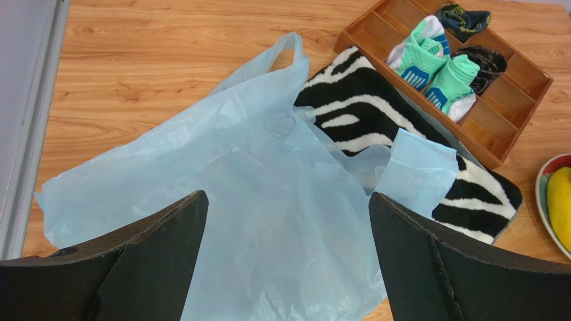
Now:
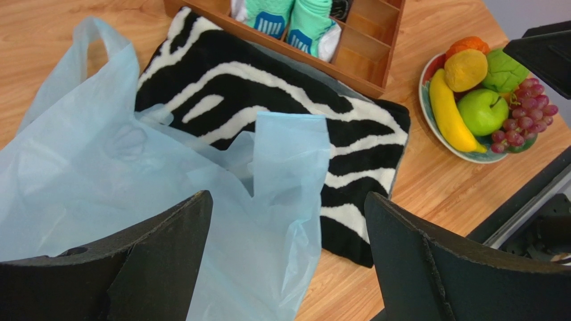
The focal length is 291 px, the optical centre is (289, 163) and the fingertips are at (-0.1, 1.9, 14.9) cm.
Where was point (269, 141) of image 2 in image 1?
[405, 151]
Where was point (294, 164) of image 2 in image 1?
[421, 175]
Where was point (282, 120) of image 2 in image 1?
[420, 140]
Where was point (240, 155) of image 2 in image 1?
[363, 164]
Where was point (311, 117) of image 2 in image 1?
[443, 148]
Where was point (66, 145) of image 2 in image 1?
[243, 108]
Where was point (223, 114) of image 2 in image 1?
[354, 132]
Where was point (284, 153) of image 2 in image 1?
[415, 163]
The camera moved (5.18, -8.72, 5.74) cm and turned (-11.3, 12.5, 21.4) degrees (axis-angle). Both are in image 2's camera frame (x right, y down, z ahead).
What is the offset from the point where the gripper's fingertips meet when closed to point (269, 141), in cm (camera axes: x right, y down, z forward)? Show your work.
In image 1: (405, 151)
Lens distortion: small
Without the rotation = (405, 151) rotated by (11.3, -12.5, -21.4) degrees = (318, 66)
Parallax in y = 66 - 141 = -75 px
Pixels from centre = 66 - 163 = -97 px
Depth = (focal length · move down - pixels from centre · move ahead) / parallax = (291 · (-8.72) - (-97) · 5.74) / (-75) = (-2537.52 - (-556.78)) / (-75) = -1980.74 / (-75) = 26.4 cm
Right of the camera = (x - centre x) · depth / focal length = (269 - 289) · 26.4 / 291 = -1.8 cm
Down from the camera = (y - centre y) · depth / focal length = (141 - 163) · 26.4 / 291 = -2.0 cm
From the fingertips = (right, down, depth) - fingertips = (-1.8, -2.0, 26.4) - (-0.1, 1.9, 14.9) = (-1.7, -3.9, 11.5) cm
Would closing now pinch that exact spot? no
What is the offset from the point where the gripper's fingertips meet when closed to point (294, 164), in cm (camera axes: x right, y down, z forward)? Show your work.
In image 1: (421, 175)
Lens distortion: small
Without the rotation = (421, 175) rotated by (11.3, -12.5, -21.4) degrees = (339, 84)
Parallax in y = 84 - 164 = -80 px
Pixels from centre = 84 - 163 = -79 px
Depth = (focal length · move down - pixels from centre · move ahead) / parallax = (291 · (-8.72) - (-79) · 5.74) / (-80) = (-2537.52 - (-453.46)) / (-80) = -2084.06 / (-80) = 26.1 cm
Right of the camera = (x - centre x) · depth / focal length = (294 - 289) · 26.1 / 291 = 0.4 cm
Down from the camera = (y - centre y) · depth / focal length = (164 - 163) · 26.1 / 291 = 0.1 cm
From the fingertips = (right, down, depth) - fingertips = (0.4, 0.1, 26.1) - (-0.1, 1.9, 14.9) = (0.5, -1.8, 11.2) cm
Would closing now pinch that exact spot? no
